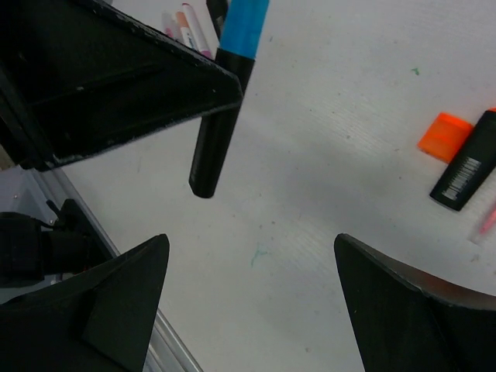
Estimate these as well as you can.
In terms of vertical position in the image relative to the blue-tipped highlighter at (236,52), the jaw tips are further down.
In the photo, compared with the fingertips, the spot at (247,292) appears lower.
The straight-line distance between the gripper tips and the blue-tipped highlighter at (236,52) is 0.079 metres.
